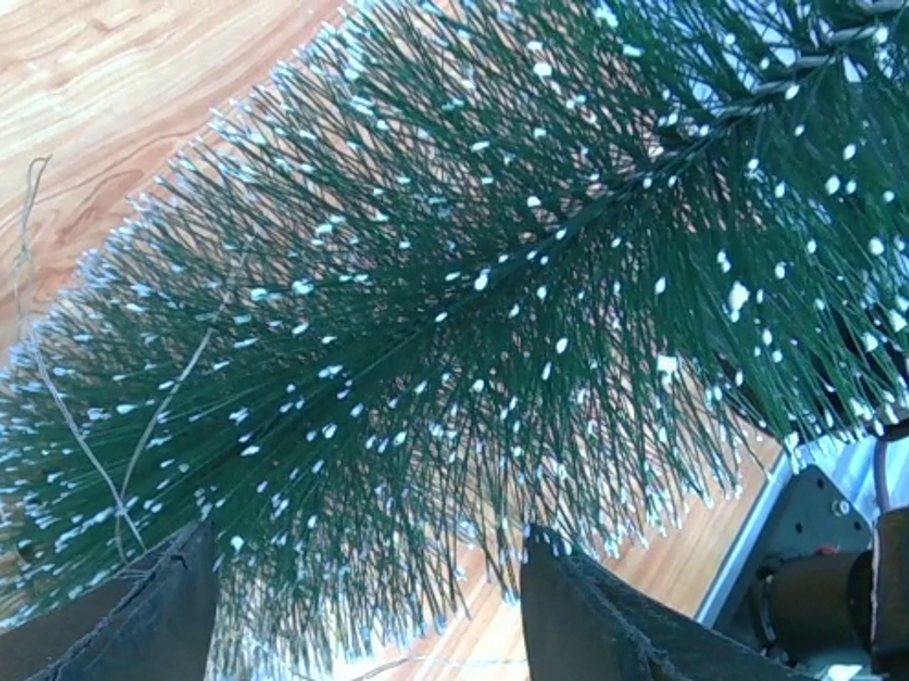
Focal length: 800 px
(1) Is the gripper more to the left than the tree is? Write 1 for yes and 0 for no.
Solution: 1
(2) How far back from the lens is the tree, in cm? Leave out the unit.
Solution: 13.8
